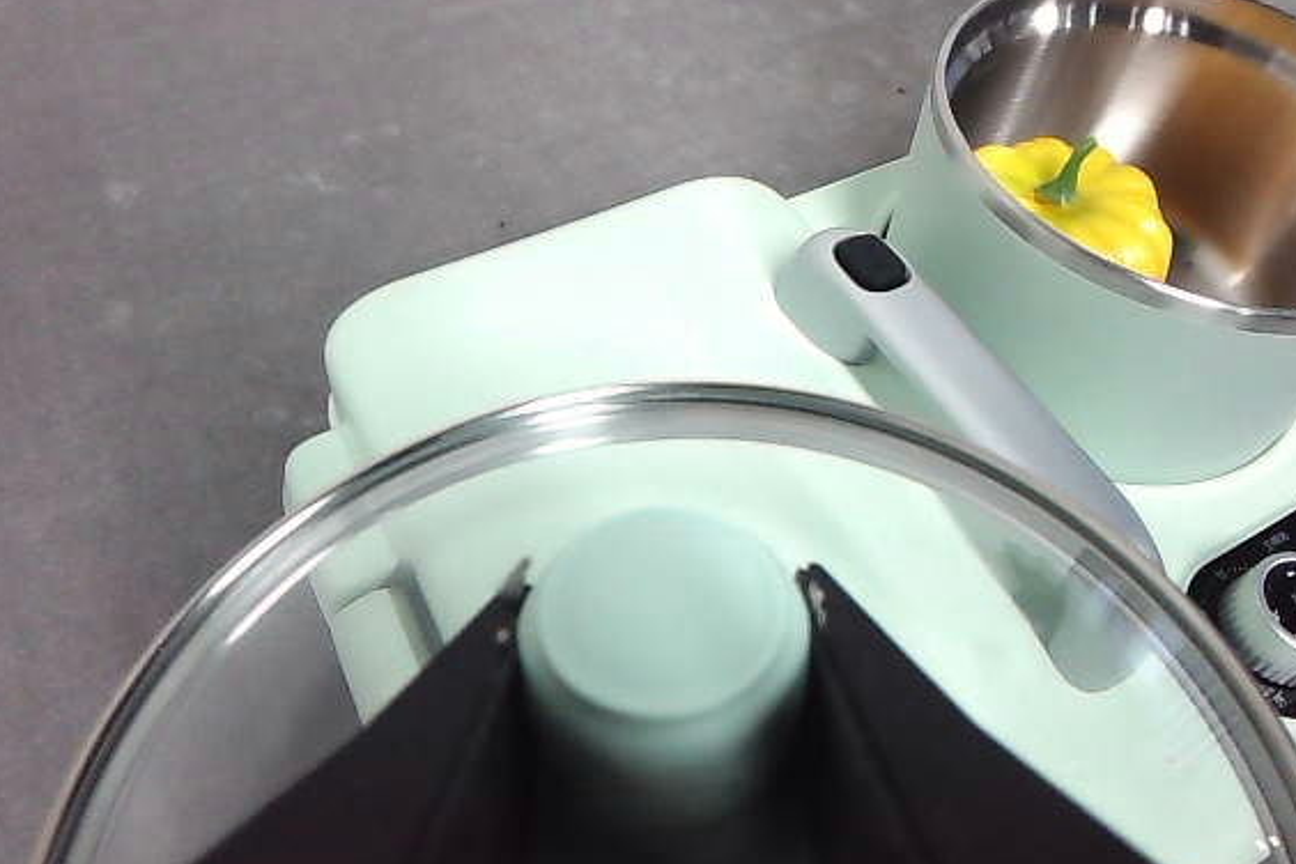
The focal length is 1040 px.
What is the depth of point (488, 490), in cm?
18.3
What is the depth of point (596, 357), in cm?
31.6
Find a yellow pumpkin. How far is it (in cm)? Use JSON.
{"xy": [1078, 205], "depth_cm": 33.9}
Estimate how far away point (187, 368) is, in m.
0.403
